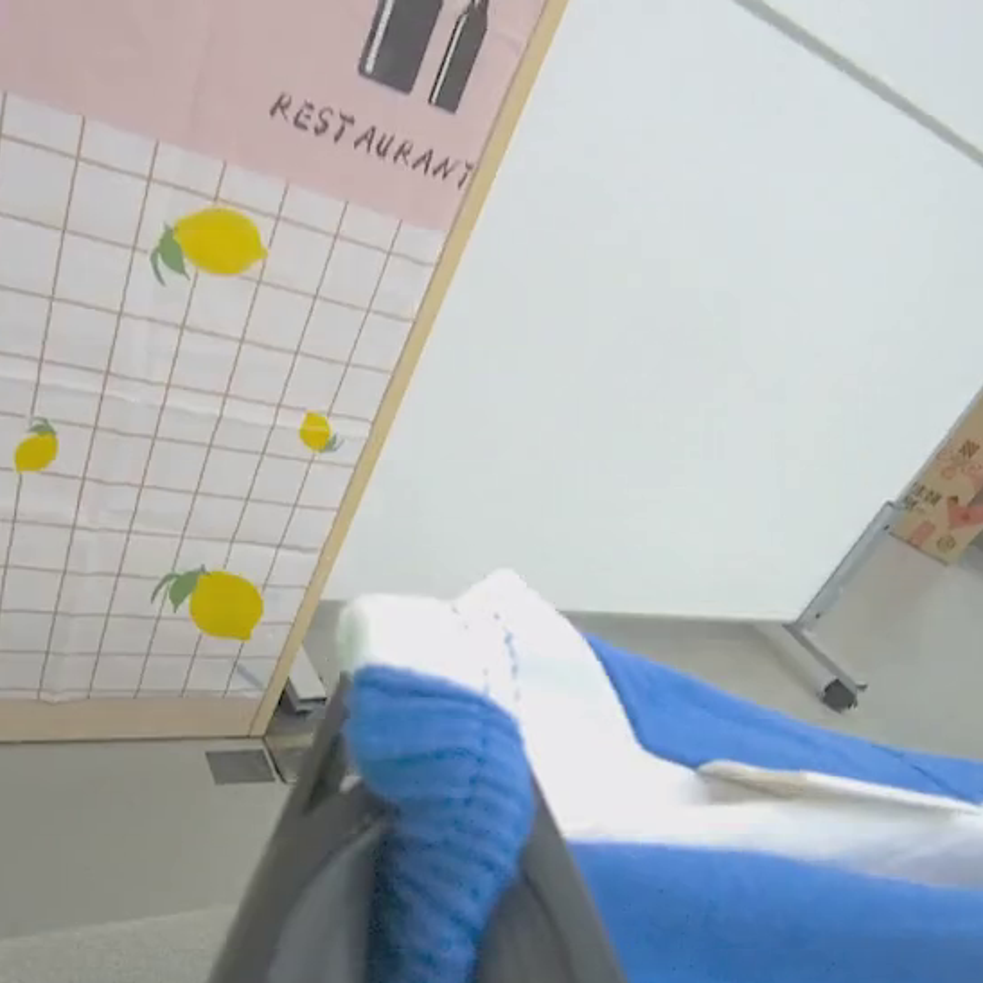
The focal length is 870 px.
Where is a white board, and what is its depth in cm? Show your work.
Pixel: (753, 281)
Edge pixels: (622, 612), (845, 76)
Apparent size = √((845 - 622)² + (612 - 76)²) = 581 px
Real size ≈ 78.5 cm
Depth = focal length × real size / apparent size = 870 × 78.5 / 581 = 117.5 cm
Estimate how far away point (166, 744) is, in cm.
98.4
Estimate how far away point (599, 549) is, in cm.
134.3
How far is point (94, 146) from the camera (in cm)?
57.9
